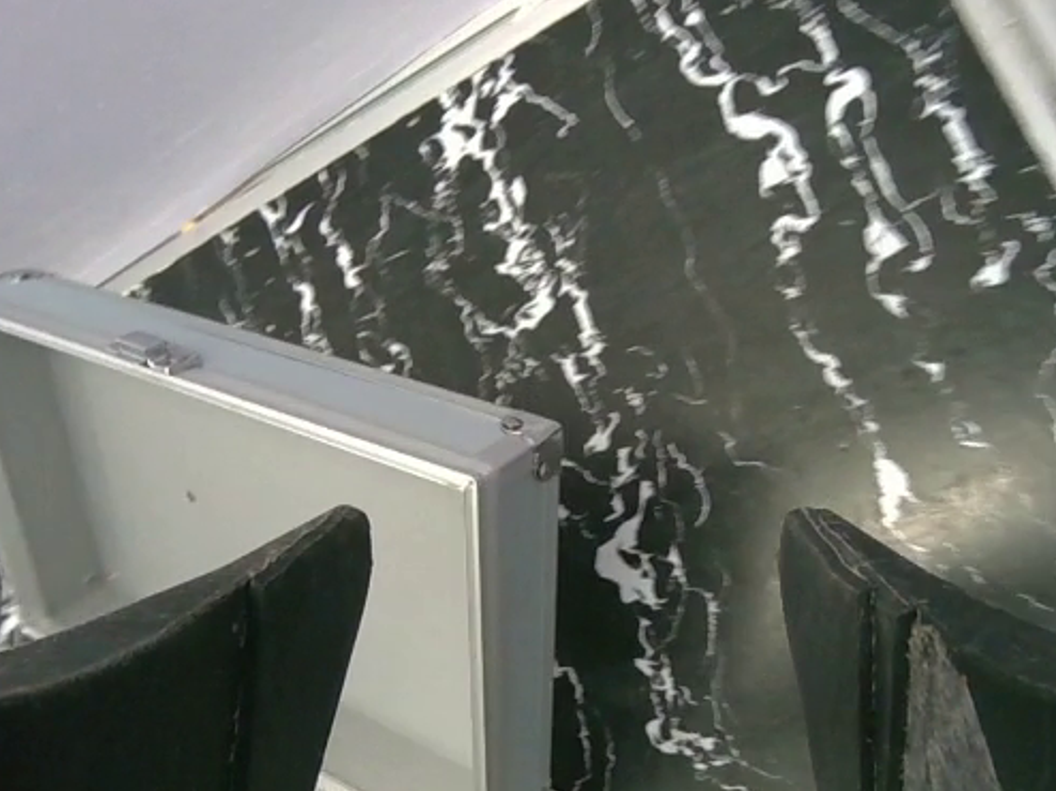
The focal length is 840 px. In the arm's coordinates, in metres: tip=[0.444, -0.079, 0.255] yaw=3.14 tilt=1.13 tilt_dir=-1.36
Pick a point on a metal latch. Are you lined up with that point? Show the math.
Metal latch: at (140, 349)
Spot straight below the gripper: (810, 565)
Gap right in the picture ≈ -0.165 m
Gap up in the picture ≈ 0.062 m
Picture right, in the arm's axes = (cos(yaw), sin(yaw)) = (cos(3.14), sin(3.14)) = (-1.000, 0.002)
Picture up, in the arm's axes = (-sin(yaw), cos(yaw)) = (-0.002, -1.000)
Move = gap right × picture right + gap up × picture up = -0.165 × (-1.000, 0.002) + 0.062 × (-0.002, -1.000) = (0.165, -0.062) m
Goal = tip + move = (0.444, -0.079) + (0.165, -0.062) = (0.609, -0.141) m
Length of the move = √(0.165² + (-0.062)²) = 0.176 m
Lined up (within 0.02 m)? 0.176 ≥ 0.02, so no
